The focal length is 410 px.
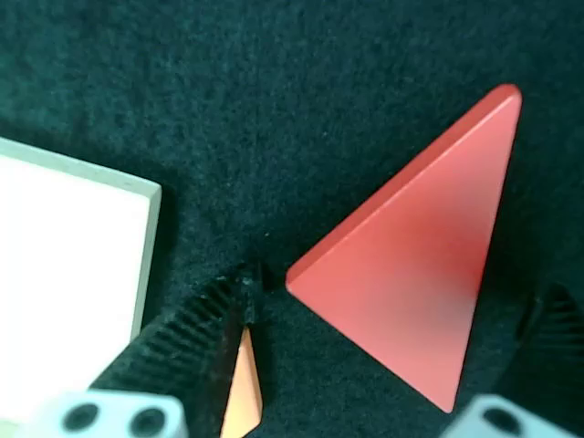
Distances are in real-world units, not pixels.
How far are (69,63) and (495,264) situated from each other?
0.115m

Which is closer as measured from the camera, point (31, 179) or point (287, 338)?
point (31, 179)

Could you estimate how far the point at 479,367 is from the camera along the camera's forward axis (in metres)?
0.127

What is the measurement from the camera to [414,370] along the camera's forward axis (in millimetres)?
123

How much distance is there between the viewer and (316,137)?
97 mm

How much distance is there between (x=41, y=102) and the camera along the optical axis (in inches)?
3.75

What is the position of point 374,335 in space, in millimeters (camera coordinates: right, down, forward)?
(25, 35, 117)

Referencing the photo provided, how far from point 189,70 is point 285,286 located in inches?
2.42

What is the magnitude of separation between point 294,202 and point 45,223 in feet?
0.203

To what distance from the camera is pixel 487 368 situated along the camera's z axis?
0.127 meters

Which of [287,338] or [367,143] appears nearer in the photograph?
[367,143]

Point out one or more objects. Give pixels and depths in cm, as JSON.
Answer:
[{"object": "red triangle", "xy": [415, 246], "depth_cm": 10.4}]

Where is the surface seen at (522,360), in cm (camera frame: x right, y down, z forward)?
(4.8, 3.0, 8.4)

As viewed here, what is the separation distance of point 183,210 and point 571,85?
0.307 feet

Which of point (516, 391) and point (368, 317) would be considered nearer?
point (516, 391)

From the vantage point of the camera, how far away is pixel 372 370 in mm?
130

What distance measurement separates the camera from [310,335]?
0.124 meters

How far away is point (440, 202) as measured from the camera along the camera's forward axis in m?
0.099
